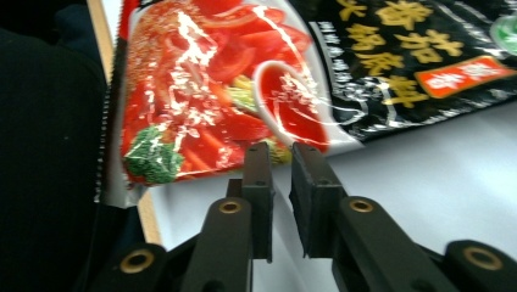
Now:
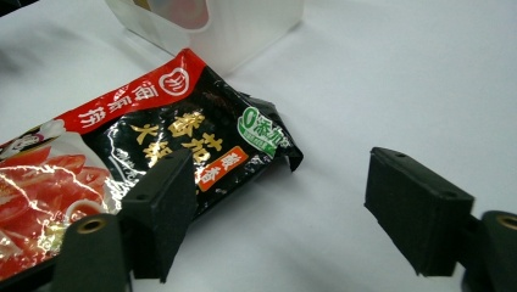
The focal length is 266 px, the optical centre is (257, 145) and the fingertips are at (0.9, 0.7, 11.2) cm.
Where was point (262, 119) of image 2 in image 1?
out of view
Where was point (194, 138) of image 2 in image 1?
[415, 32]
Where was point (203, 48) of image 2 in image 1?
out of view
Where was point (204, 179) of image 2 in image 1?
[433, 84]
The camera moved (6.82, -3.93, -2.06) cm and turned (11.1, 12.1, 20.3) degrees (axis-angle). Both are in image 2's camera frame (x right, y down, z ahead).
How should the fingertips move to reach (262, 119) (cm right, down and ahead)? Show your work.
In image 1: out of view, so can't triangulate
Depth ≈ 16.1 cm
Right of the camera = (x - centre x) × depth / focal length = (262 - 257) × 16.1 / 266 = 0.3 cm
Down from the camera = (y - centre y) × depth / focal length = (119 - 145) × 16.1 / 266 = -1.6 cm
Offset = (right, down, depth) - fingertips = (0.3, -1.6, 16.1) - (0.9, 0.7, 11.2) = (-0.6, -2.3, 4.9) cm
Between the fingers? no
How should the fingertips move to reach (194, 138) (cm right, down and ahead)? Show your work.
In image 1: (415, 32)
Lens distortion: small
Corrected for the turn = (415, 32) rotated by (-11.1, -12.1, -20.3) degrees = (307, 63)
Shift in x = 307 - 194 = 113 px
Pixels from centre = 307 - 257 = 50 px
Depth = (focal length × move right - pixels from centre × move ahead) / shift = (266 × 6.82 - 50 × (-2.06)) / 113 = (1814.12 - (-103)) / 113 = 1917.12 / 113 = 17.0 cm
Right of the camera = (x - centre x) × depth / focal length = (194 - 257) × 17.0 / 266 = -4.0 cm
Down from the camera = (y - centre y) × depth / focal length = (138 - 145) × 17.0 / 266 = -0.4 cm
Offset = (right, down, depth) - fingertips = (-4.0, -0.4, 17.0) - (0.9, 0.7, 11.2) = (-4.9, -1.1, 5.8) cm
Between the fingers? no
